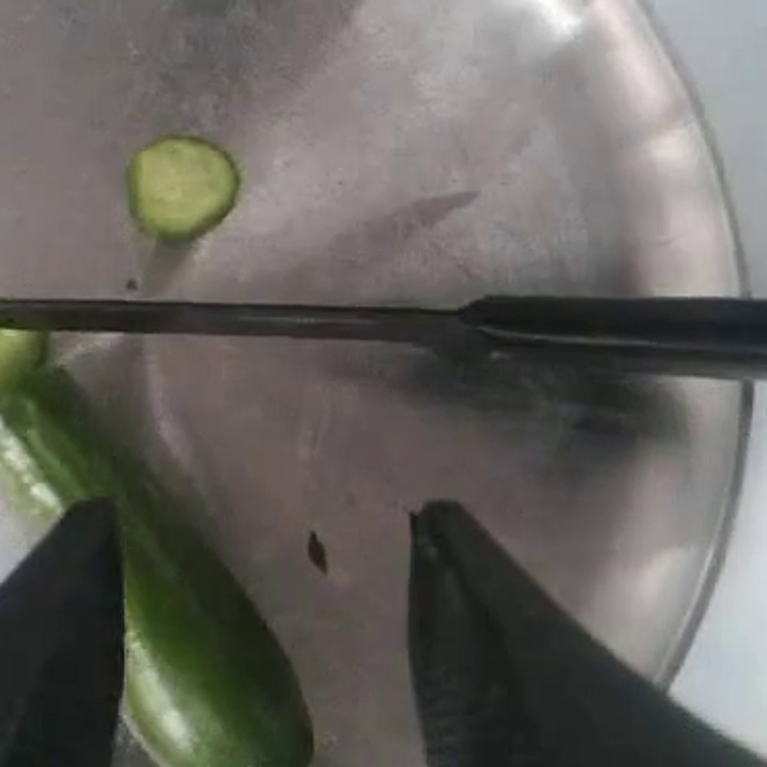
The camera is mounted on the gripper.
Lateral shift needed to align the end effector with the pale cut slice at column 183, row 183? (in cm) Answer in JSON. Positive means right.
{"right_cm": -1.7}
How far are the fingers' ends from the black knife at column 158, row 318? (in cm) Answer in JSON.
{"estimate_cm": 9.6}
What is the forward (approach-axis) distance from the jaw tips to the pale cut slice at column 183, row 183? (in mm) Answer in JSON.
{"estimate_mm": 105}
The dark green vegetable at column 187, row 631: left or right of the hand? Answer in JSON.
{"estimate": "left"}
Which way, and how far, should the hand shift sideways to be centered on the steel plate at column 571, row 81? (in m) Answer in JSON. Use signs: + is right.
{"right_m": 0.069}
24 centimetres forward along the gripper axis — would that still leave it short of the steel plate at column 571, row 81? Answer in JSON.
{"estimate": false}
